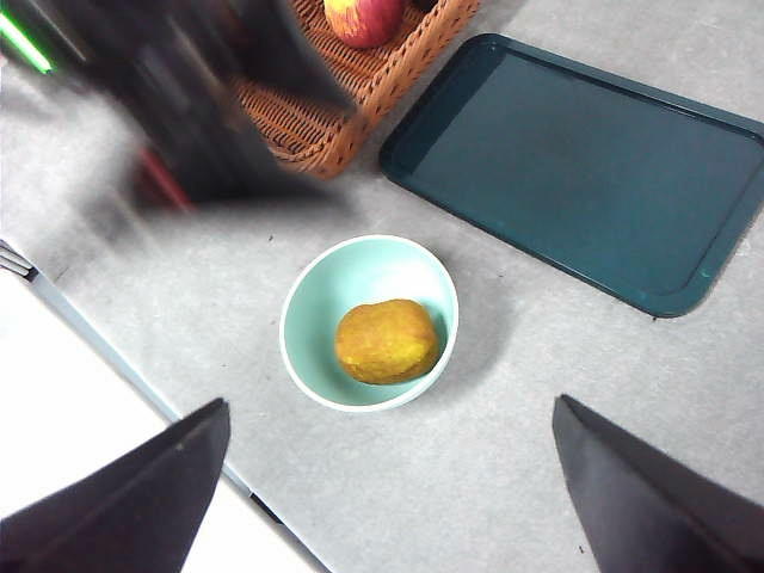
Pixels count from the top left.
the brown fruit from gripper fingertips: 223mm
